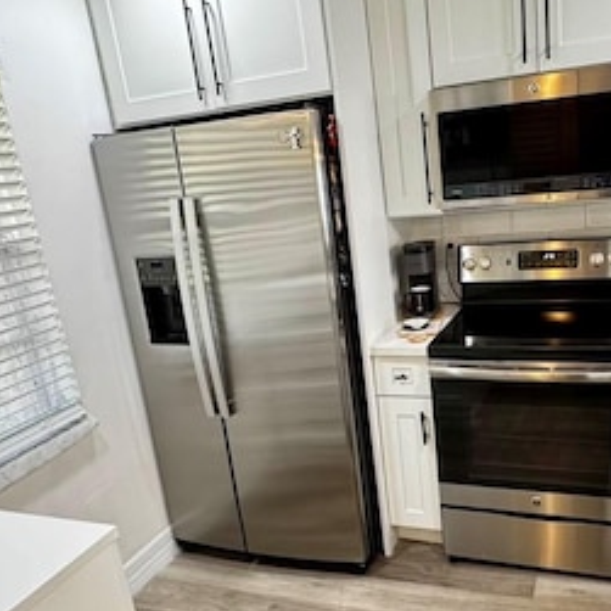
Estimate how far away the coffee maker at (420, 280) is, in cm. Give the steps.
Endpoints: (416, 240), (418, 319)
Real span ≈ 33.3 cm
Span in pixels = √((418 - 416)² + (319 - 240)²) = 79 px
Focal length ≈ 630 px
Distance = focal length · real span / span in pixels = 630 · 33.3 / 79 = 265.6 cm
